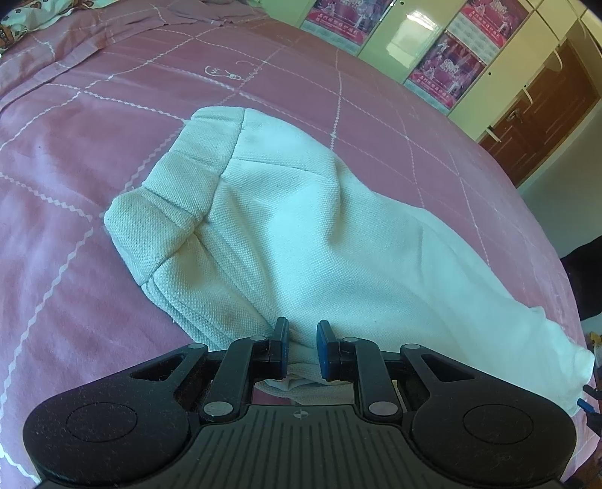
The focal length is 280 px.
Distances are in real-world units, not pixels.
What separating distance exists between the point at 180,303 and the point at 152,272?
0.85 inches

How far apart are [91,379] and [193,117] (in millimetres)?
189

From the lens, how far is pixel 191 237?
14.3 centimetres

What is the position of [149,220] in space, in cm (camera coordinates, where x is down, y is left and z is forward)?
(-2.0, 7.6, 12.7)

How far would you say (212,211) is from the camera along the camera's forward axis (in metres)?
0.15

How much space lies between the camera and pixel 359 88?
1.864ft

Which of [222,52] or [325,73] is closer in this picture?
[222,52]

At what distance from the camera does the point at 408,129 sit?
1.777ft

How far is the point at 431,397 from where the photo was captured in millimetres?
62

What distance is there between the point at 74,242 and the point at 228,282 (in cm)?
10.2

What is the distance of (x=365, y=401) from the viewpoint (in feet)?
0.21

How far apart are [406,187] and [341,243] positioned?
0.811 ft

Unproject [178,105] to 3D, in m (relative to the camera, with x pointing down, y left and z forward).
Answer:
(-0.165, 0.131, 0.249)

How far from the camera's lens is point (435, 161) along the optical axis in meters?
0.51

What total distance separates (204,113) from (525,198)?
11.339 feet

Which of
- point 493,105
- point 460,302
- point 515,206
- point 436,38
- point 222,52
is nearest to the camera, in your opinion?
point 460,302

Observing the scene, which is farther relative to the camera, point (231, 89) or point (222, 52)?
point (222, 52)

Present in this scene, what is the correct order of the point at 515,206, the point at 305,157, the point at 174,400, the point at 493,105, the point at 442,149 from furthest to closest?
the point at 493,105
the point at 515,206
the point at 442,149
the point at 305,157
the point at 174,400

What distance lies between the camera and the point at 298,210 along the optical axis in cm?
17.4

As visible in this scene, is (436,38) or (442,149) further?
(436,38)

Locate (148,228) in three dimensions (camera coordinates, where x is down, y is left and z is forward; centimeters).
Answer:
(-1.6, 7.6, 12.6)

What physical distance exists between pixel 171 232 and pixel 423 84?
2008mm

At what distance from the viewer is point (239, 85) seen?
33.4 centimetres
